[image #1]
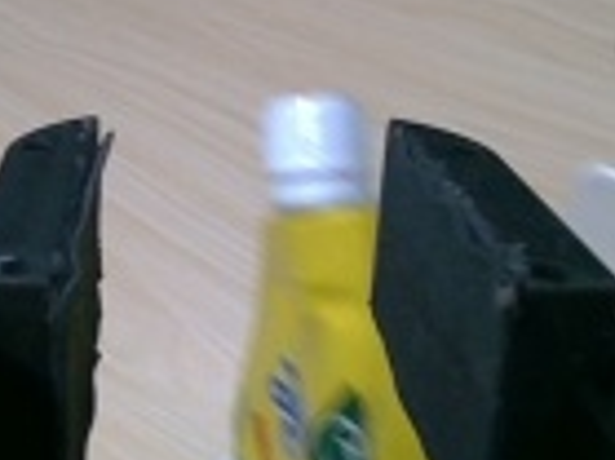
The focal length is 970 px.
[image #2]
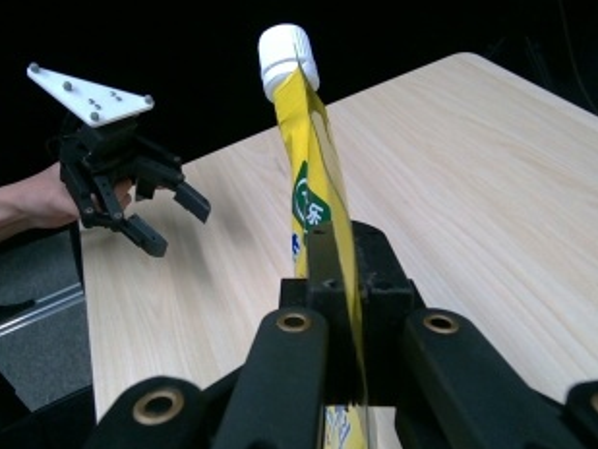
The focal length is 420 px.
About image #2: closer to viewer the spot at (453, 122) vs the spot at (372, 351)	The spot at (372, 351)
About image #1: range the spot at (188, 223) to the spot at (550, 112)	177 mm
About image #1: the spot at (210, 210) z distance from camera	452 mm
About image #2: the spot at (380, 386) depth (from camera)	80 mm
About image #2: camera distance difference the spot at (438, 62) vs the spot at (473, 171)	165 mm
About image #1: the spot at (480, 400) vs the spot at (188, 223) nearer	The spot at (480, 400)
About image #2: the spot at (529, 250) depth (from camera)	379 mm
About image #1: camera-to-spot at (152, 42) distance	552 mm
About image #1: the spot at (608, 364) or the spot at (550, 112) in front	The spot at (608, 364)
